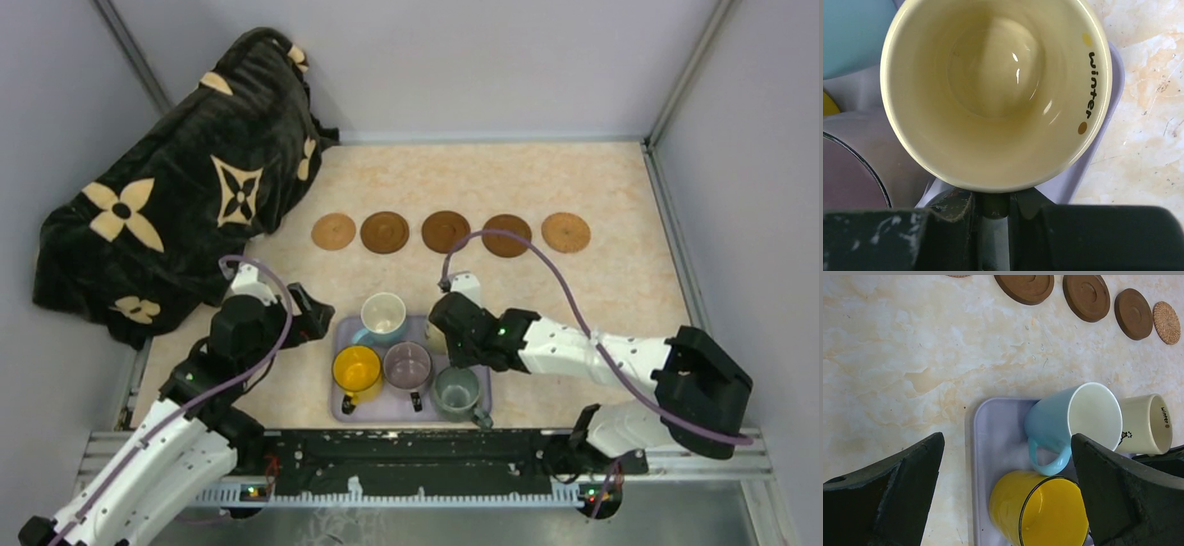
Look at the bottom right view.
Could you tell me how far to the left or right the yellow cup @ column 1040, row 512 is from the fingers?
It's 4.3 centimetres to the right.

